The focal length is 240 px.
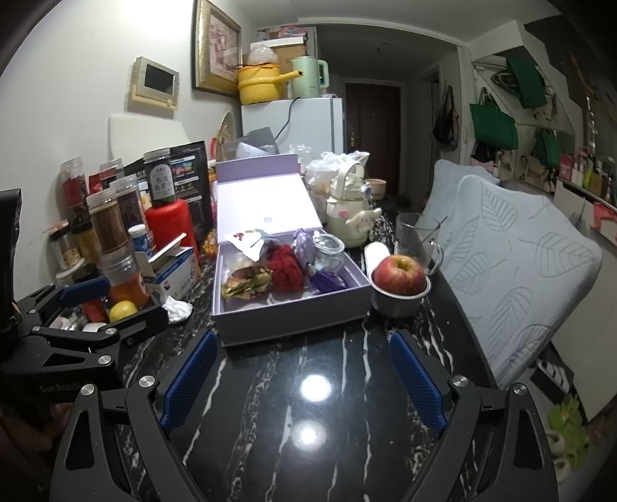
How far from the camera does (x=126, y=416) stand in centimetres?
5.5

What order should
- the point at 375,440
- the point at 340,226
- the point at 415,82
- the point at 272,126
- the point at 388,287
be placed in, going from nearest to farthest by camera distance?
the point at 375,440 < the point at 388,287 < the point at 340,226 < the point at 272,126 < the point at 415,82

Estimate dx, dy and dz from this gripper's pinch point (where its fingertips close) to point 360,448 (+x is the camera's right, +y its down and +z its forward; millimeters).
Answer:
(55, 147, 50)

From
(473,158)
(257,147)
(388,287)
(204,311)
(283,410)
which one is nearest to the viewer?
(283,410)

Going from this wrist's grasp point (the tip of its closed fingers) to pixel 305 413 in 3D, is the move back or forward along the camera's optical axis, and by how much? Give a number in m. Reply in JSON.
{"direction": "forward", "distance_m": 0.091}

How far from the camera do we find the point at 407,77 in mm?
2492

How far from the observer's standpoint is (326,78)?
3.207 feet

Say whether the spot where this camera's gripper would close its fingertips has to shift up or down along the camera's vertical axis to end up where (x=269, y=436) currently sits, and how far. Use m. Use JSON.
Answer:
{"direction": "down", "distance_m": 0.141}

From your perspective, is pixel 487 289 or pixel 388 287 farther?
pixel 487 289

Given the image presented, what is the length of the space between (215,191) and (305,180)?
0.29 meters

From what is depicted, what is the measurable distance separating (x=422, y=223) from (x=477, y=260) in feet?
0.58

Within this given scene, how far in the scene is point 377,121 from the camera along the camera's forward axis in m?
3.21

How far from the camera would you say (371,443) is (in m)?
0.18

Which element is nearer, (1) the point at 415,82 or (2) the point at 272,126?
(2) the point at 272,126

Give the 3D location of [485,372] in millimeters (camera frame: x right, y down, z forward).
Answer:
(247, 148, 227)

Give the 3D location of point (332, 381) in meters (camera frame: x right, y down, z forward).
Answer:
(0.035, 0.139, 0.257)

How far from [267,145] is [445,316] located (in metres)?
0.69

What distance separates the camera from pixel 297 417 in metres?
0.22

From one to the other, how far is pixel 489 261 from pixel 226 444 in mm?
563

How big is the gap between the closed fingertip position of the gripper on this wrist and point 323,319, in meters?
0.21

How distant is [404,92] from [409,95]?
0.18 m

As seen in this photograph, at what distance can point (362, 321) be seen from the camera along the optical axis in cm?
34.3

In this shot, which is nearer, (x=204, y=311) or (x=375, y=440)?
(x=375, y=440)

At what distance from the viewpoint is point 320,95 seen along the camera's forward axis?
0.99m

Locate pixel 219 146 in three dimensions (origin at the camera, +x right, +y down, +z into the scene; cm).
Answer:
(-29.2, -40.4, 71.6)

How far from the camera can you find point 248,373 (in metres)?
0.27

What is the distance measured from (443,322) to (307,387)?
0.23 m
